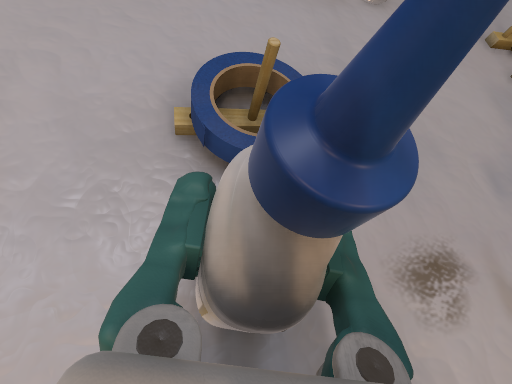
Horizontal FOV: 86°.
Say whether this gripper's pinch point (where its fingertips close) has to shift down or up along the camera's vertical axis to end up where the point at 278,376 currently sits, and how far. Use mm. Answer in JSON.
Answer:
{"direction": "down", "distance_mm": 23}

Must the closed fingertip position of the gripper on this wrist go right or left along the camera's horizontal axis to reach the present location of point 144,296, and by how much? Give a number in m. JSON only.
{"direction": "left", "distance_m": 0.029}

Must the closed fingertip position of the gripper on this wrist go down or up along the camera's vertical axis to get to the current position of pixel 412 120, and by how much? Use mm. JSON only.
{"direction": "up", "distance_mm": 17}

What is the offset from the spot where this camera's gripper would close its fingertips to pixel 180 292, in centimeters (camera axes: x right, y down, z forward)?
(-5.5, 6.4, 7.1)

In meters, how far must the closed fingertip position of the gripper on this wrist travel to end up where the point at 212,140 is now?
0.112

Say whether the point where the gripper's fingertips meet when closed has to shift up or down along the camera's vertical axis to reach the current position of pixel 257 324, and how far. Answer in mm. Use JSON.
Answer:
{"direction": "down", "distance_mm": 30}

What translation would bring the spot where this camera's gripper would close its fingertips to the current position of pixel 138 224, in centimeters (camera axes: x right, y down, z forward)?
(-9.0, 1.8, 8.6)

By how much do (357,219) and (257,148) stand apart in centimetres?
2.1

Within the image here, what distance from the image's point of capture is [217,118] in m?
0.217

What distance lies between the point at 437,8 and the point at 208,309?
97 millimetres

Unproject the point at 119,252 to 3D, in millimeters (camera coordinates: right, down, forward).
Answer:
(-98, 43, 197)

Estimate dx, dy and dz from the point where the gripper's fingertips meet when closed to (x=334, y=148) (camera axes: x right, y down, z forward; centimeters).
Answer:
(1.0, -1.4, -8.1)

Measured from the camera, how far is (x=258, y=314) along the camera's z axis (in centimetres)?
7.4

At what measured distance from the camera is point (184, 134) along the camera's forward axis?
250mm

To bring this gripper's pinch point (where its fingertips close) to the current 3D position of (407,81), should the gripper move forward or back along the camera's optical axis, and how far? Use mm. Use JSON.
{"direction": "back", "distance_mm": 91}

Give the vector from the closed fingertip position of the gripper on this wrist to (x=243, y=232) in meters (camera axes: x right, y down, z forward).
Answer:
(-0.005, 0.003, -0.057)

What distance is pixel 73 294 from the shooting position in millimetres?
180

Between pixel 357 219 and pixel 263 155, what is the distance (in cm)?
1.9

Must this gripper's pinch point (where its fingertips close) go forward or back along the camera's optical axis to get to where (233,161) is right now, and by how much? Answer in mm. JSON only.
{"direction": "back", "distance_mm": 28}

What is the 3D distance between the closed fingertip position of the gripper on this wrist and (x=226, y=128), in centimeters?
11.0
